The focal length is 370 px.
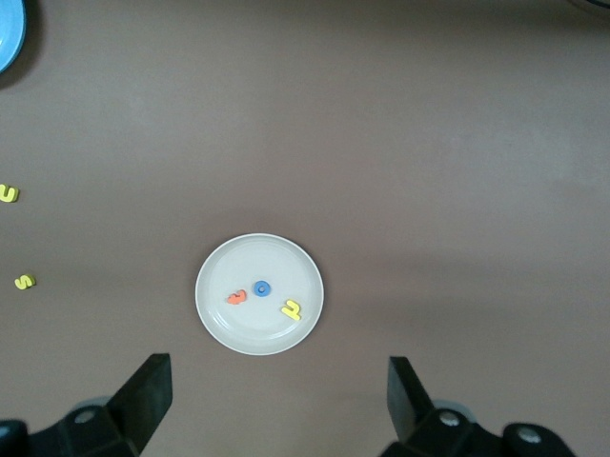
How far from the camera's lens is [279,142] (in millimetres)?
560

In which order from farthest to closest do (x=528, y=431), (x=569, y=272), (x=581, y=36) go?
(x=569, y=272) → (x=581, y=36) → (x=528, y=431)

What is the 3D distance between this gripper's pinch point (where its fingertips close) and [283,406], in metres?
0.525

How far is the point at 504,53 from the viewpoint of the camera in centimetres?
54.7

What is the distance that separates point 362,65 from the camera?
54.5cm

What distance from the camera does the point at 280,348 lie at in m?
0.593

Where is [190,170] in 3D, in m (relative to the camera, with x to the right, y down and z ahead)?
(-0.179, -0.091, 0.563)

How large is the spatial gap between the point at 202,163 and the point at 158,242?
14.3cm

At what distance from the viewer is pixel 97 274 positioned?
585 millimetres

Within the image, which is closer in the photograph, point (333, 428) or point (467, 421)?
point (467, 421)

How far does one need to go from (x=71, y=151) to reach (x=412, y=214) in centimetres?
53.3

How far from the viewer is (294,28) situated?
0.534m

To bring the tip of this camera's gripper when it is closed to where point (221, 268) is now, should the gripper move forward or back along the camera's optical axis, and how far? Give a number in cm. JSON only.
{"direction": "forward", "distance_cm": 41.6}

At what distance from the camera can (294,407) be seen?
0.629 metres

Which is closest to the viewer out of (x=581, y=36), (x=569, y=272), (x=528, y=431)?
(x=528, y=431)

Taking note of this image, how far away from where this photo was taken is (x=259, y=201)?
573 mm

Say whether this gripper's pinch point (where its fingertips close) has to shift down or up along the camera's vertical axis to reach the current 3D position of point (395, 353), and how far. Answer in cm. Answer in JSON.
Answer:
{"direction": "down", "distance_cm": 14.8}

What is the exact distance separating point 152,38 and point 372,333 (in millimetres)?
565

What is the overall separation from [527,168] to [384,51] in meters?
0.288

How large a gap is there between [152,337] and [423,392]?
581 millimetres

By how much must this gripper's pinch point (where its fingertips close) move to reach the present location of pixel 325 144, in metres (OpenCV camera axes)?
(0.038, -0.190, 0.398)

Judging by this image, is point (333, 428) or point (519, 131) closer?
point (519, 131)

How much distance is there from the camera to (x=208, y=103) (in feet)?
1.796

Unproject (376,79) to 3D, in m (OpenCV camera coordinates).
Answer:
(0.104, -0.225, 0.549)

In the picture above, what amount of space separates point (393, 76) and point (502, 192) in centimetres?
25.1

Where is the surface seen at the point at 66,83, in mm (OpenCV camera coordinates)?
(-355, -216, 538)

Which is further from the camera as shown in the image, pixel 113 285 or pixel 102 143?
pixel 113 285
